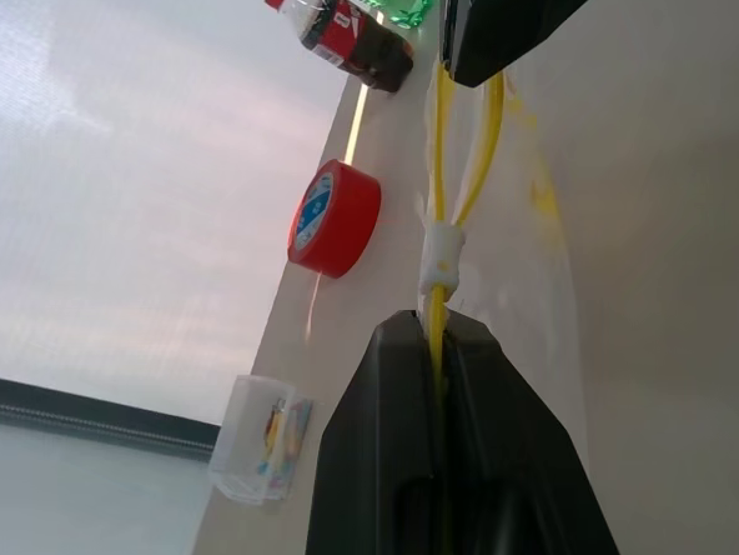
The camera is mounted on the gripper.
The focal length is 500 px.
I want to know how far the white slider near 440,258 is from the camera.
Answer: about 9.1 centimetres
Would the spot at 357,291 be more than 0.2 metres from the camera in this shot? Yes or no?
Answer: yes
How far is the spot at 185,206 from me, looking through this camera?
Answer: about 78.4 centimetres
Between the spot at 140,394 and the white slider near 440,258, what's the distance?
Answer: about 80.0 centimetres
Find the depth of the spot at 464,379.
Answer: about 6.9 centimetres
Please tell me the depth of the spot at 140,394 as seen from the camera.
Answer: about 77.3 centimetres
